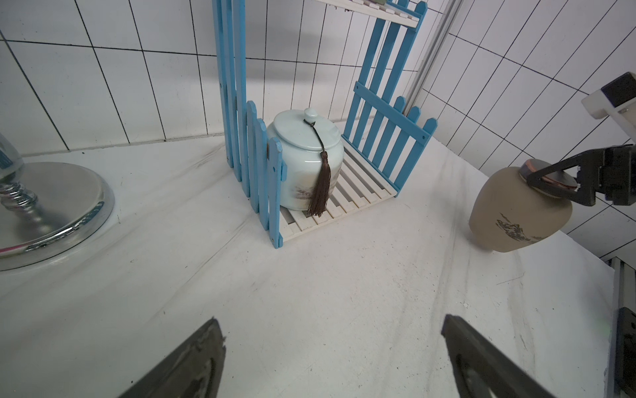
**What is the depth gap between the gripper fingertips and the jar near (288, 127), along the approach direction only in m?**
0.241 metres

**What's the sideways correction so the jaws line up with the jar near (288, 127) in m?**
left: 0.052 metres

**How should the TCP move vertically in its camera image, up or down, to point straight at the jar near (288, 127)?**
up

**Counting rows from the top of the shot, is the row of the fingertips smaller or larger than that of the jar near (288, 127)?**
larger

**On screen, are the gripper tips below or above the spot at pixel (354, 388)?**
above

